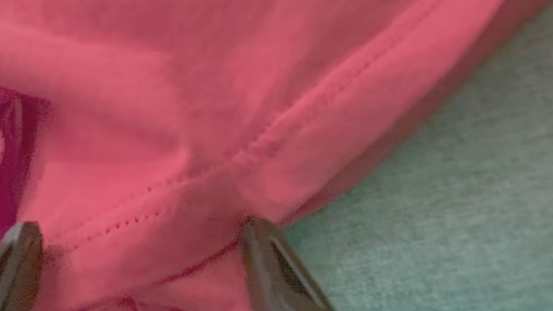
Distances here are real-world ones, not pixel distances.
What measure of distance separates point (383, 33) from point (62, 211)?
80 millimetres

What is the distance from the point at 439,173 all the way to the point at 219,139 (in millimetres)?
48

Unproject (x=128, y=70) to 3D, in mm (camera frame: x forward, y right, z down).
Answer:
(107, -32, -19)

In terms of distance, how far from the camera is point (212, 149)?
104 mm

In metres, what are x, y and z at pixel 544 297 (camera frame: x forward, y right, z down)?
(0.100, 0.046, 0.025)

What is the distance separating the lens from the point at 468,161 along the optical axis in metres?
0.119

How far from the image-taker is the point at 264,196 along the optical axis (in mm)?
109

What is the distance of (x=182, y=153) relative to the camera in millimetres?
101

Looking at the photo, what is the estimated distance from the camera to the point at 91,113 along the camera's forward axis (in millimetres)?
105

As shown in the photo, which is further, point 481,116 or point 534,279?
point 481,116

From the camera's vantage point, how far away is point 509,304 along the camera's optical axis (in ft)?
0.329

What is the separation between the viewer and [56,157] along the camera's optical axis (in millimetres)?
111

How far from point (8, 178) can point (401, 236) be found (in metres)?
0.091

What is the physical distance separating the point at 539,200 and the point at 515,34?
0.045 m

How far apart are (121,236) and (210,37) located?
0.158 ft

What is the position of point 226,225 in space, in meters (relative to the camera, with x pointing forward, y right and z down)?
(0.106, -0.010, 0.015)

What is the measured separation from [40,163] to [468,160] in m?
0.095

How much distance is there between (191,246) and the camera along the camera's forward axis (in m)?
0.102

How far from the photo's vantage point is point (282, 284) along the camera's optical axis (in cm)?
8.9

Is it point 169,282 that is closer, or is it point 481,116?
point 169,282
